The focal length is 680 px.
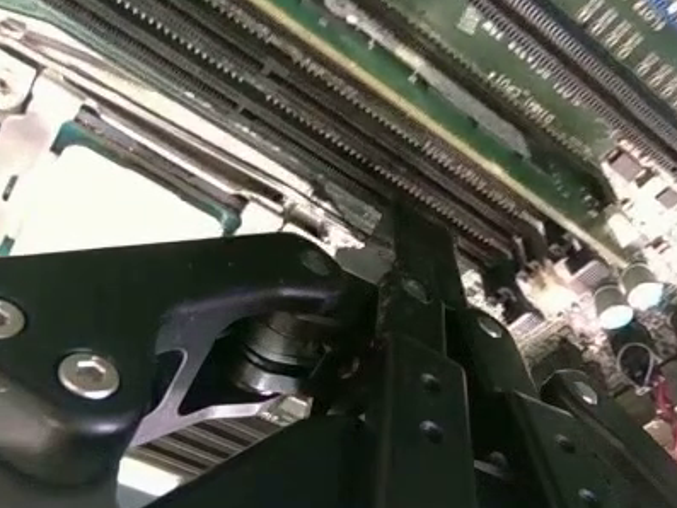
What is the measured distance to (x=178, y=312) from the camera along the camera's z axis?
9.0 centimetres

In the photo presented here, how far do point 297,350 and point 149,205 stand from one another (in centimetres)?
6.0

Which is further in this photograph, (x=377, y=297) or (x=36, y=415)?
(x=377, y=297)

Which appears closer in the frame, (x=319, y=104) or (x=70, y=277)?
(x=70, y=277)

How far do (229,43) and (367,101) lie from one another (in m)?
0.030

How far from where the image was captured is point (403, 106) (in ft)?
0.451

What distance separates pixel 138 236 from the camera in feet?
0.523

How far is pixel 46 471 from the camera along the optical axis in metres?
0.070

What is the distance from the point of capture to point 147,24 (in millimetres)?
134

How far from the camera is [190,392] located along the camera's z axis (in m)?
0.106

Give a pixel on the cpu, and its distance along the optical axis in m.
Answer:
[101, 207], 0.155 m

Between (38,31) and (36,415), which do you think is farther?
(38,31)

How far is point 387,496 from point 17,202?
122 mm

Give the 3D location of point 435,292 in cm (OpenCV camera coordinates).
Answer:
(1.9, 0.8, 13.2)

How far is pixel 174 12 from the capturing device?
0.432 ft

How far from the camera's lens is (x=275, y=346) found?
0.369 ft

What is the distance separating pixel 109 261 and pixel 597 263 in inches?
4.05

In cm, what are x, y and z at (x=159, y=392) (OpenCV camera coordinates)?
(-2.5, 2.0, 9.6)
